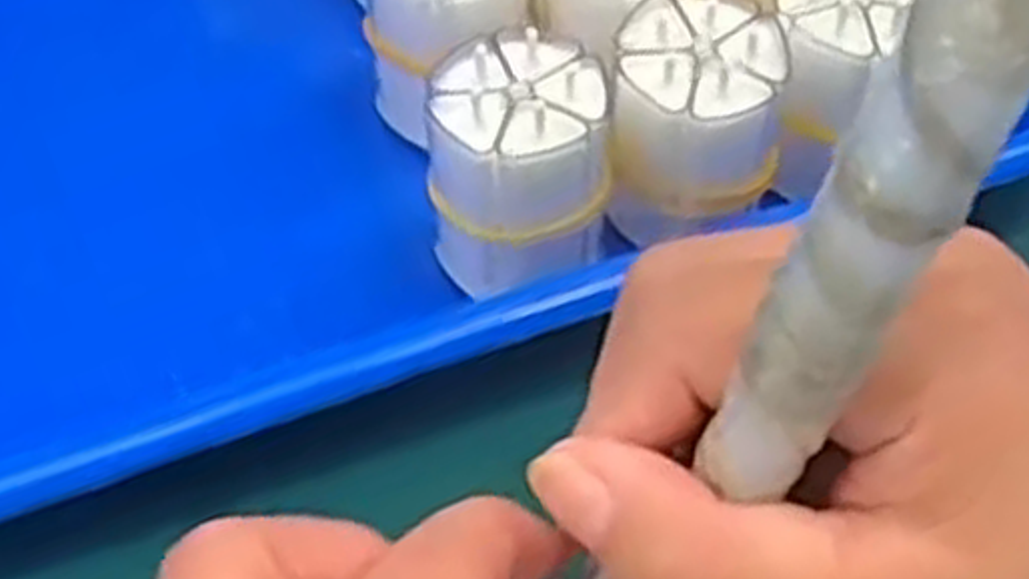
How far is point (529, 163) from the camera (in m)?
0.32
